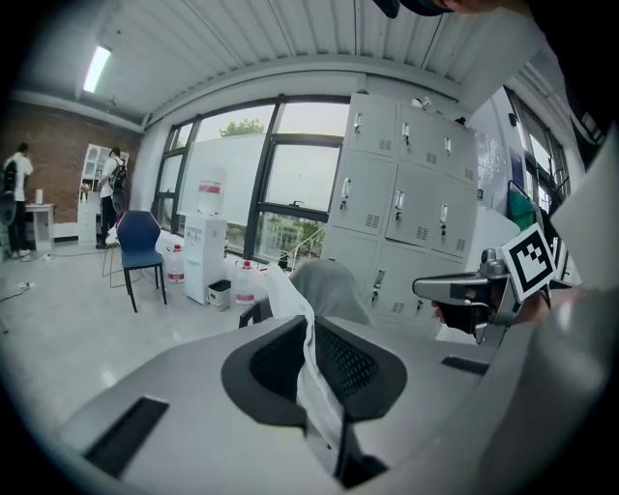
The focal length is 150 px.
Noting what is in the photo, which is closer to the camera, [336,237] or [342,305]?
[342,305]

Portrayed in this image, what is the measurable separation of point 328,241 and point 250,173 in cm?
155.9

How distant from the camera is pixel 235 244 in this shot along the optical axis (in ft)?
6.363

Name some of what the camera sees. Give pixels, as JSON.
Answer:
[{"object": "white cover", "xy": [308, 372]}]

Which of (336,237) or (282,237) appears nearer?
(336,237)

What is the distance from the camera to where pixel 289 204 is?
166.7cm

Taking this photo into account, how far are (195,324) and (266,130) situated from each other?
2.389 meters

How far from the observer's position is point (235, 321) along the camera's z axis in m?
1.181

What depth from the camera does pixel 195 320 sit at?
1.028 m

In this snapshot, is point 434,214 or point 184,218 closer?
point 434,214

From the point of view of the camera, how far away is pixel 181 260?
1.236 metres

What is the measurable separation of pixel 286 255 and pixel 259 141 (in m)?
1.569

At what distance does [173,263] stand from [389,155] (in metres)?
2.056

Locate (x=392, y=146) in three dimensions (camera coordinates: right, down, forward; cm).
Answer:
(48.1, -57.1, 70.1)

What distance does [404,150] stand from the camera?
2.260ft

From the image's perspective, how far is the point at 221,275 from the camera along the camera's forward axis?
1456mm

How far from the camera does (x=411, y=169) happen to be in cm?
69.5

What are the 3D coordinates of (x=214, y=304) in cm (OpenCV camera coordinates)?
(-93.6, 59.1, 122.9)
